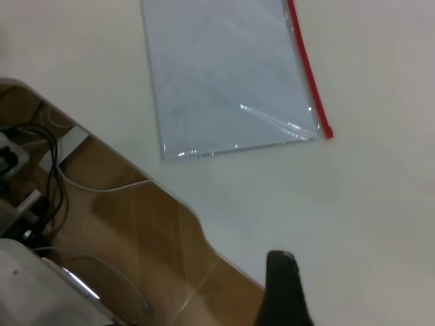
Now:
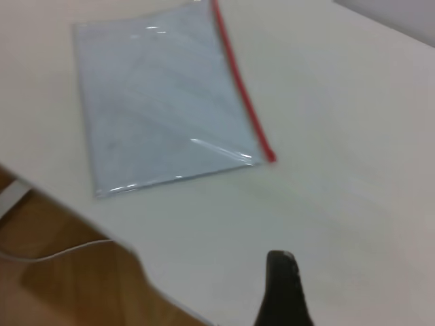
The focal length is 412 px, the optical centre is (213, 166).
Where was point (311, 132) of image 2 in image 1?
[371, 109]
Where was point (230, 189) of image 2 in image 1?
[285, 162]
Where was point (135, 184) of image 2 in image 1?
[198, 151]
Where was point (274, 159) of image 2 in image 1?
[331, 136]
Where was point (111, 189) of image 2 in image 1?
[177, 155]
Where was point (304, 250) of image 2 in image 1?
[349, 226]
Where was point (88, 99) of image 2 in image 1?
[157, 66]
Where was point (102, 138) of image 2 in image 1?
[169, 106]
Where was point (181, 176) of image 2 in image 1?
[239, 146]
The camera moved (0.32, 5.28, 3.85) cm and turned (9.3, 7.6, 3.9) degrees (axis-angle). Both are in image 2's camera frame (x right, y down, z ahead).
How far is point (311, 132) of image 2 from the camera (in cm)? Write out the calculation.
Match in image 1: (371, 109)
Lens distortion: small
Without the rotation = (371, 109) rotated by (-9.3, -7.6, -3.9) degrees = (308, 169)
Shift in y = 169 - 132 = 37 px
Pixels from centre = 169 - 166 = 3 px
Depth = (focal length * move down - pixels from centre * move ahead) / shift = (412 * 5.28 - 3 * 3.85) / 37 = (2175.36 - 11.55) / 37 = 2163.81 / 37 = 58.5 cm
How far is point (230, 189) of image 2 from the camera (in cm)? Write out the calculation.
Match in image 1: (285, 162)
Lens distortion: small
Without the rotation = (285, 162) rotated by (-9.3, -7.6, -3.9) degrees = (232, 226)
Shift in y = 226 - 189 = 37 px
Pixels from centre = 226 - 166 = 60 px
Depth = (focal length * move down - pixels from centre * move ahead) / shift = (412 * 5.28 - 60 * 3.85) / 37 = (2175.36 - 231) / 37 = 1944.36 / 37 = 52.6 cm
